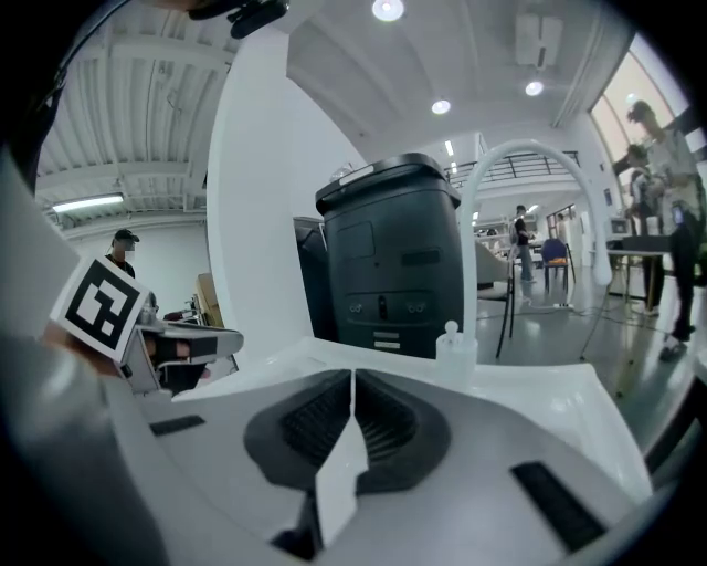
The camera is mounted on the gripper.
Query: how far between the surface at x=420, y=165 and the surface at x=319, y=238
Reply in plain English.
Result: distance from the surface at x=420, y=165 to the surface at x=319, y=238 is roughly 69.5 cm
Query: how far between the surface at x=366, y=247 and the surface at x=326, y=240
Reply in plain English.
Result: distance from the surface at x=366, y=247 to the surface at x=326, y=240 is roughly 22.4 cm
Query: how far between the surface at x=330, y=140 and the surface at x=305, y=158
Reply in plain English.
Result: distance from the surface at x=330, y=140 to the surface at x=305, y=158 is roughly 83.3 cm
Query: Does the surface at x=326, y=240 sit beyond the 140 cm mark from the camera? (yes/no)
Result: no
